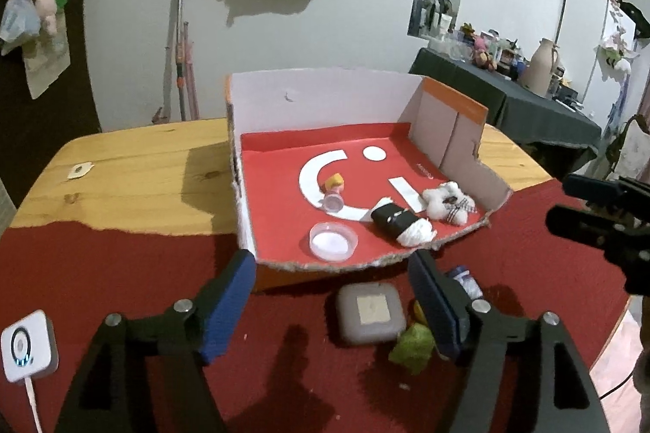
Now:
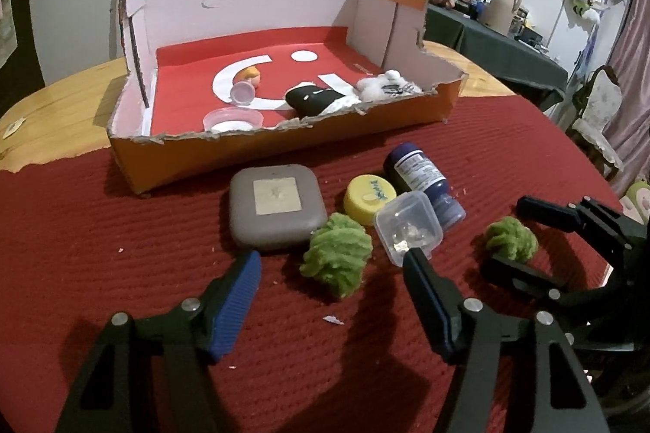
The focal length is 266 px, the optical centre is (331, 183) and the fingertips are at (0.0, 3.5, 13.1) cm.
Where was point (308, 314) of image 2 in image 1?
[390, 383]
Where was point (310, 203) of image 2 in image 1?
[396, 314]
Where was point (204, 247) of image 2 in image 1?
[317, 340]
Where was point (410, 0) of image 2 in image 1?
[470, 113]
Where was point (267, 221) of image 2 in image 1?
[369, 328]
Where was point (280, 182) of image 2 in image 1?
[375, 299]
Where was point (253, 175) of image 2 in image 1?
[355, 292]
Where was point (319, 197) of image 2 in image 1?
[401, 309]
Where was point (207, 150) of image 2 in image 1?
[326, 275]
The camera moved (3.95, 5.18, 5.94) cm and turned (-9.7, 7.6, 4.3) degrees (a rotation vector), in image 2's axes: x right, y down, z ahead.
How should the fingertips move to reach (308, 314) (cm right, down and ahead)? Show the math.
Match in image 1: (390, 383)
Lens distortion: too large to triangulate
Depth by eye ≈ 11.1 cm
Right of the camera ≈ -1.0 cm
Down from the camera ≈ 6.0 cm
Offset = (right, down, depth) − fingertips = (-1.0, 6.0, 11.1) − (0.0, 3.5, 13.1) = (-1.0, 2.5, -2.0) cm
Between the fingers? no
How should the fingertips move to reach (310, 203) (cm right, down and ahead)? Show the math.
Match in image 1: (396, 314)
Lens distortion: too large to triangulate
Depth by eye ≈ 13.2 cm
Right of the camera = (x − centre x) × depth / focal length = (310 − 331) × 13.2 / 266 = -1.0 cm
Down from the camera = (y − centre y) × depth / focal length = (203 − 183) × 13.2 / 266 = 1.0 cm
Offset = (right, down, depth) − fingertips = (-1.0, 1.0, 13.2) − (0.0, 3.5, 13.1) = (-1.0, -2.5, 0.1) cm
Between the fingers? no
